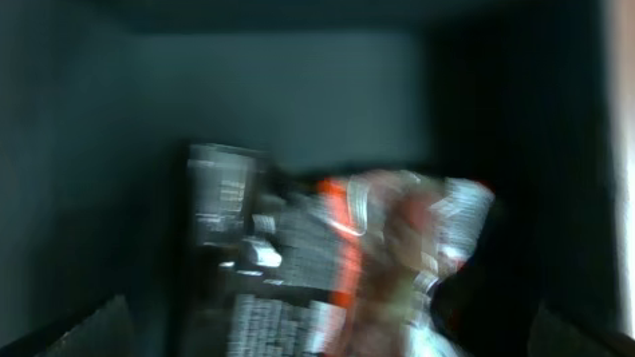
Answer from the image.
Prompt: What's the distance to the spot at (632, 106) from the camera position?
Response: 21.8 centimeters

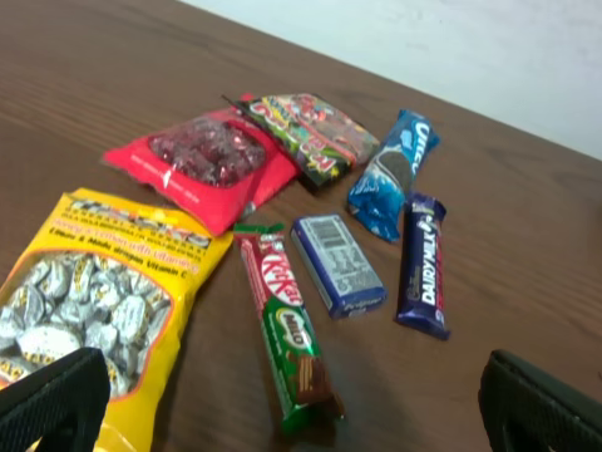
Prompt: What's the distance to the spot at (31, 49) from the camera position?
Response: 39.1 centimeters

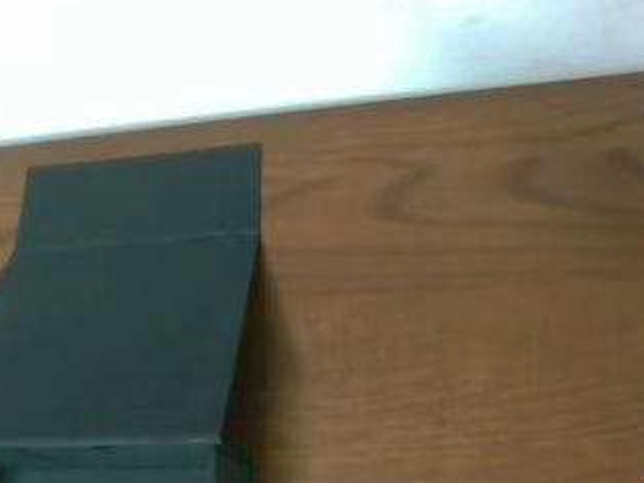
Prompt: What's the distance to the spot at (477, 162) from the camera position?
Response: 49.3 centimeters

